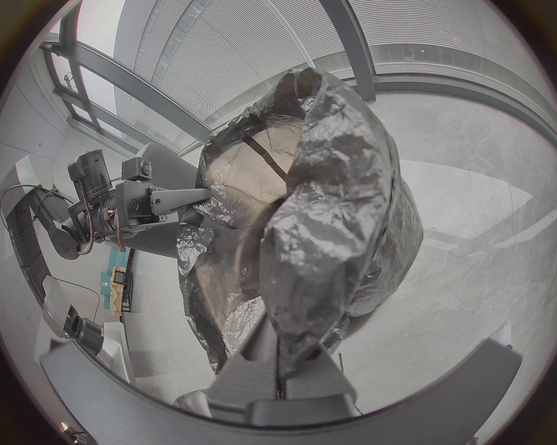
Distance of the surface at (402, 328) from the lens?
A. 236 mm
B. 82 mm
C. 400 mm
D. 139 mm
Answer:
A. 236 mm
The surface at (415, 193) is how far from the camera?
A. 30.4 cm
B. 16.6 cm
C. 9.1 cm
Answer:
A. 30.4 cm
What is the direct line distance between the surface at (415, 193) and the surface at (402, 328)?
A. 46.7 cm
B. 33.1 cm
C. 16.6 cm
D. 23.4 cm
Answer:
B. 33.1 cm
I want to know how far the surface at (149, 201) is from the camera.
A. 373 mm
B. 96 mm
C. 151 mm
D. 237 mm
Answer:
C. 151 mm
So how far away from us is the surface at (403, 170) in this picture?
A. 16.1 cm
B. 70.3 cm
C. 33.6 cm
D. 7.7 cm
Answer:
C. 33.6 cm
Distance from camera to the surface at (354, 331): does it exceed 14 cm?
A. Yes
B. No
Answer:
A. Yes
